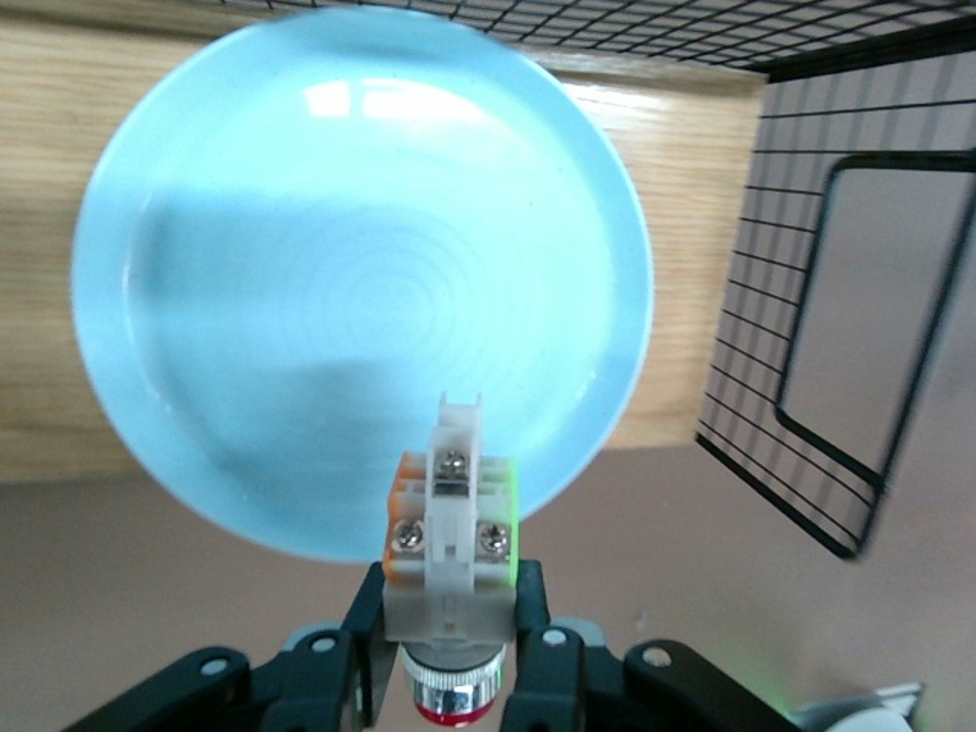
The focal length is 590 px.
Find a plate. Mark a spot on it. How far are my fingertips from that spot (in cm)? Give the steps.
Where the fingertips would meet: pixel (455, 596), depth ≈ 16.4 cm
Plate: pixel (357, 217), depth ≈ 20.8 cm
Ahead = object depth - fingertip depth = 20.8 - 16.4 = 4.4 cm
Right of the fingertips ≈ -3.7 cm
Down from the fingertips ≈ -11.7 cm
Total distance = √(ahead² + right² + down²) = √(4.4² + (-3.7)² + (-11.7)²) = 13.0 cm
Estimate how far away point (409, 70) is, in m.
0.189
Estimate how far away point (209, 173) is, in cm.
18.5
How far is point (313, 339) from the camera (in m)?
0.220
